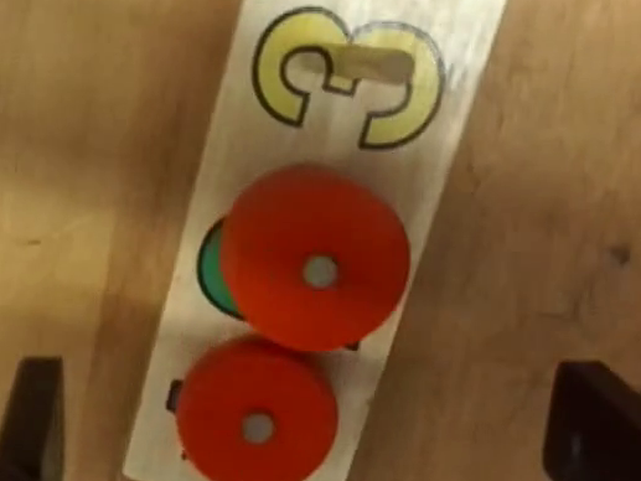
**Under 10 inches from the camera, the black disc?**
There isn't a black disc in this view.

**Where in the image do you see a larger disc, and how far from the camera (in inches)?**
(x=315, y=258), 7.3 inches

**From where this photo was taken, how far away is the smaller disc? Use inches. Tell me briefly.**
From the viewpoint of this photo, the smaller disc is 7.9 inches away.

